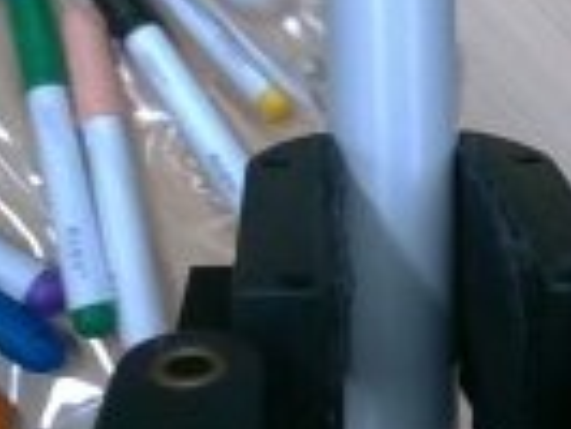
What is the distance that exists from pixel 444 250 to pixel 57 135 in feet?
0.80

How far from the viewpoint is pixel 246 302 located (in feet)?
0.24

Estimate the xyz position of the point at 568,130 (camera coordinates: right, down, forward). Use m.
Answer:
(0.104, -0.031, 0.337)

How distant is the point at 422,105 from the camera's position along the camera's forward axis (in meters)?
0.10

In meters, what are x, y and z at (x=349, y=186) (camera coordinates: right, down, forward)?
(0.007, -0.003, 0.103)

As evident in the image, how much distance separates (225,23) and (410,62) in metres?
0.25

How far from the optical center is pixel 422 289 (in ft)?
0.33

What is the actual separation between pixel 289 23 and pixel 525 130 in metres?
0.10

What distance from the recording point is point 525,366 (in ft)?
0.25

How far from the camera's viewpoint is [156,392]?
0.222 ft

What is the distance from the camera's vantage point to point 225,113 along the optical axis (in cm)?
34.0

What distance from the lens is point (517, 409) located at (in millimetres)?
77

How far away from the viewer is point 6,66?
1.136 feet

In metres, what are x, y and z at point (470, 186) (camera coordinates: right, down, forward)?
(0.019, -0.003, 0.095)

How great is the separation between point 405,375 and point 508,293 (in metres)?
0.02

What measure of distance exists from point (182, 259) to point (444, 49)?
23.4cm

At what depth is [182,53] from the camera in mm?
342
